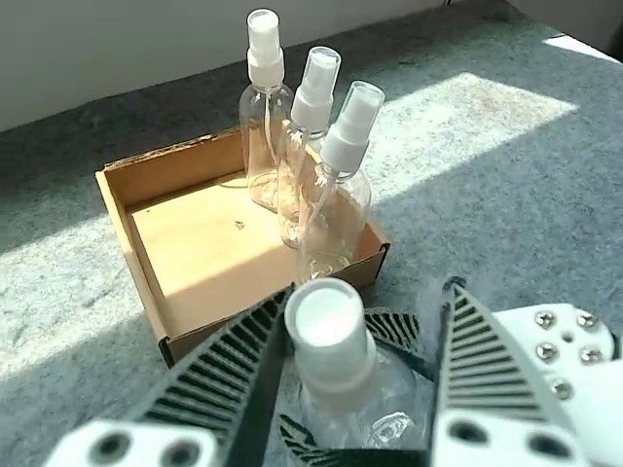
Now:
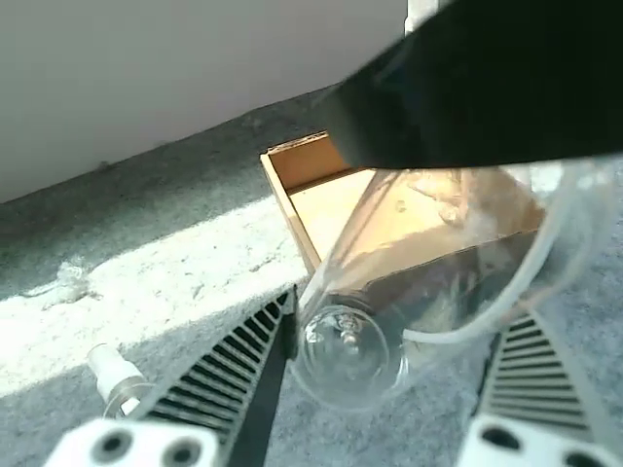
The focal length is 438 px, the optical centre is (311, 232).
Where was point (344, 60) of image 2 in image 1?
[197, 54]
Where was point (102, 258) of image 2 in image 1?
out of view
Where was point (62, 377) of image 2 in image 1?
out of view
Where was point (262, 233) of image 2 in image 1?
[99, 260]
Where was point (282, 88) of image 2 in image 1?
[127, 79]
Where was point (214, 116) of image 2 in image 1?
[44, 107]
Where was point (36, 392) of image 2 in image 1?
out of view
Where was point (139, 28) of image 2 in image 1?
out of view
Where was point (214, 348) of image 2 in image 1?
on the gripper
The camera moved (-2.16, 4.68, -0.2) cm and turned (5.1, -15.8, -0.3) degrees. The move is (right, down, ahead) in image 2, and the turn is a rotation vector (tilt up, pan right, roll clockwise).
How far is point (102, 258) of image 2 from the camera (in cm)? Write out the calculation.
Same point in image 1: out of view, so can't triangulate
Estimated depth: about 34.9 cm
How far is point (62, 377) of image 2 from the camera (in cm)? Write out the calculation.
Same point in image 1: out of view, so can't triangulate
Estimated depth: about 27.5 cm
